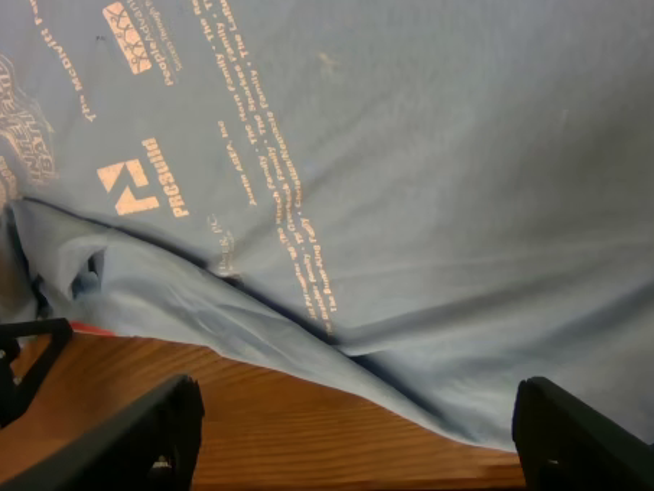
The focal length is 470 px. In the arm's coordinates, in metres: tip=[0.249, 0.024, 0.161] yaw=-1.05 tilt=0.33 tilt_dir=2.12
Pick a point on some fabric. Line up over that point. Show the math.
Fabric: at (433, 187)
Spot straight below the gripper: (468, 162)
Gap right in the image: about -0.017 m
Gap up in the image: about -0.016 m
Image right, in the arm's axes = (cos(yaw), sin(yaw)) = (cos(-1.05), sin(-1.05)) = (0.498, -0.867)
Image up, in the arm's axes = (-sin(yaw), cos(yaw)) = (0.867, 0.498)
Move = gap right * image right + gap up * image up = -0.017 * (0.498, -0.867) + (-0.016) * (0.867, 0.498) = (-0.022, 0.007) m
New position = tip + move = (0.249, 0.024) + (-0.022, 0.007) = (0.227, 0.031) m
Length of the move = sqrt((-0.022)^2 + 0.007^2) = 0.023 m
Lined up to begin with (within 0.02 m)? 0.023 >= 0.02, so no
